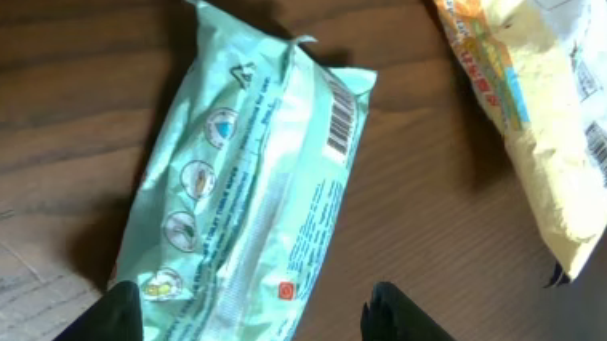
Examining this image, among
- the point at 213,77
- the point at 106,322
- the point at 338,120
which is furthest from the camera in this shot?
the point at 338,120

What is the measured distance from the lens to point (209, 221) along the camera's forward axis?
151 millimetres

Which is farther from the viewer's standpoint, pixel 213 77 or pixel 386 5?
pixel 386 5

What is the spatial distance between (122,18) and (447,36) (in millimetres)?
143

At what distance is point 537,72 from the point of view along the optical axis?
0.21m

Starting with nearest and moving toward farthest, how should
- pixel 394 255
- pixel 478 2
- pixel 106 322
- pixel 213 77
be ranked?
pixel 106 322, pixel 213 77, pixel 478 2, pixel 394 255

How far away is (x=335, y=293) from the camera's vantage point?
0.22 meters

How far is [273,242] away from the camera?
158mm

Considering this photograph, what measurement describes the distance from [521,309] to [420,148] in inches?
5.12

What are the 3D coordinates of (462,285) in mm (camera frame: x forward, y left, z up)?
(271, -77, -56)

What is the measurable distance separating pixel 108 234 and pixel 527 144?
0.533 feet

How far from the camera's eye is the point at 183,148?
6.00 inches

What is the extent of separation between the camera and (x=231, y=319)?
5.91 inches

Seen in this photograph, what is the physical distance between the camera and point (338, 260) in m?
0.22

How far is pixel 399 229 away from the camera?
238 millimetres

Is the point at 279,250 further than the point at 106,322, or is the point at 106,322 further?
the point at 279,250

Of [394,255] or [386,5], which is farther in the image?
[394,255]

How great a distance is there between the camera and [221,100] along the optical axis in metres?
0.15

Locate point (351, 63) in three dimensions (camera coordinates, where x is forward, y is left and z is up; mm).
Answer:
(208, -19, 43)

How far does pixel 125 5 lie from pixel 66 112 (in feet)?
0.12

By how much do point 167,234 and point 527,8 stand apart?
16.3cm

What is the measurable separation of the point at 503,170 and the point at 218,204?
0.592 ft

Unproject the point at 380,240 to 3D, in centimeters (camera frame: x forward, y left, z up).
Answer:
(23.2, -3.2, -3.0)
